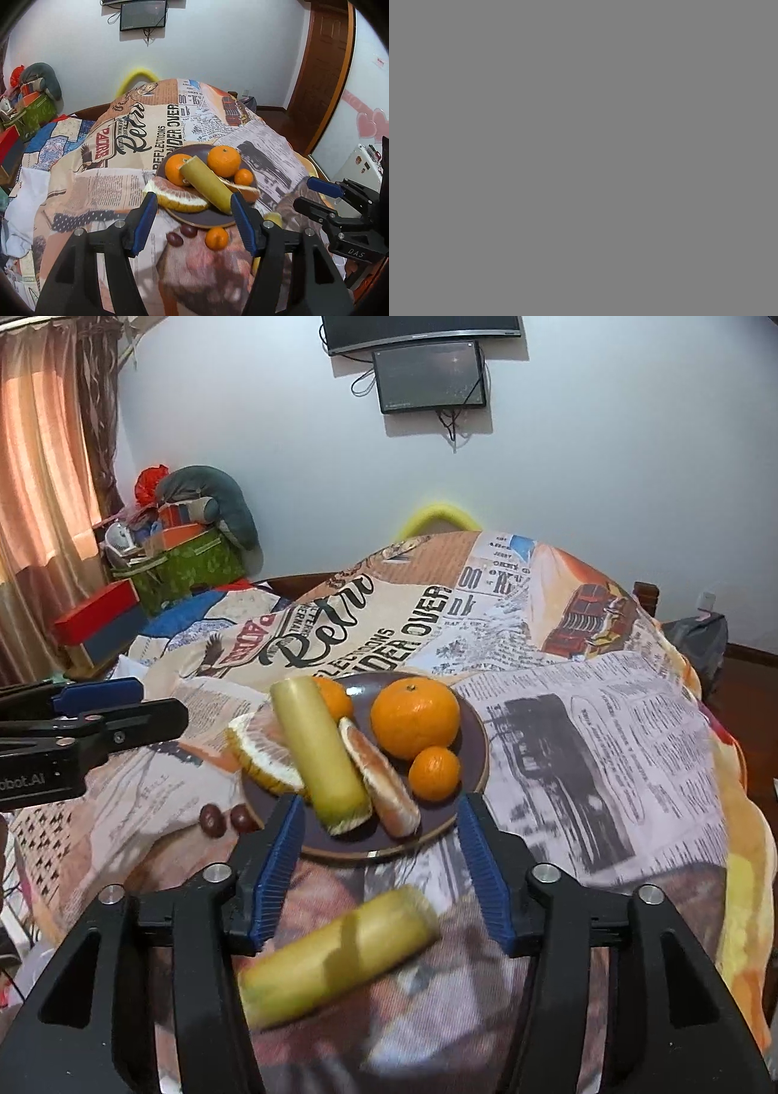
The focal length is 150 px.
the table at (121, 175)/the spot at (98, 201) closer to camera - The spot at (98, 201)
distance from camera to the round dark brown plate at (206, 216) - 23.1 centimeters
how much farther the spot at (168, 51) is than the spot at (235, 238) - 93.1 centimeters
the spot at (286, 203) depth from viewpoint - 25.4 centimeters
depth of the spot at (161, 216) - 22.4 centimeters
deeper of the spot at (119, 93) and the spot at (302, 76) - The spot at (302, 76)
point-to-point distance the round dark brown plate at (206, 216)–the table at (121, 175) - 17.5 centimeters
